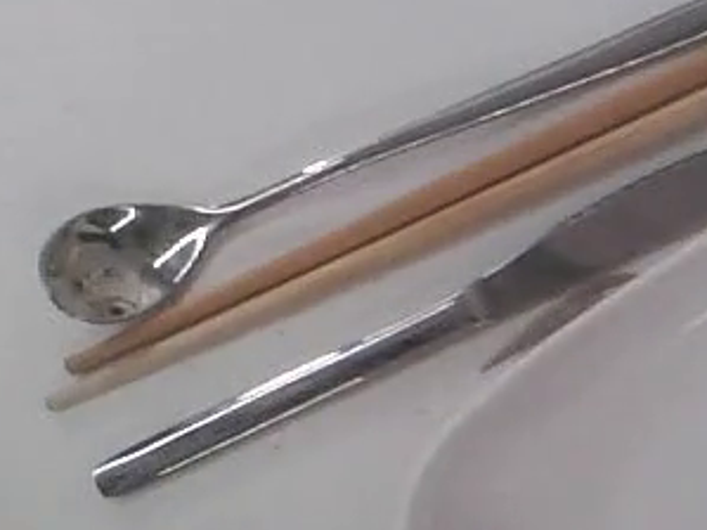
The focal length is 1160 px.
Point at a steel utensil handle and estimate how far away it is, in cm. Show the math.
Location: (310, 382)
Edges: (96, 484), (469, 310)
Apparent span = √((469 - 96)² + (484 - 310)²) = 412 px
Actual span ≈ 11.0 cm
Distance = focal length × actual span / apparent span = 1160 × 11.0 / 412 = 31.0 cm
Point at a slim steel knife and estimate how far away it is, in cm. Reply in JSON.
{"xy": [684, 197], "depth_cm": 30.8}
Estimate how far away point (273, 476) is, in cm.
31.0
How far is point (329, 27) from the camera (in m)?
0.316
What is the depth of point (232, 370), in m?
0.312
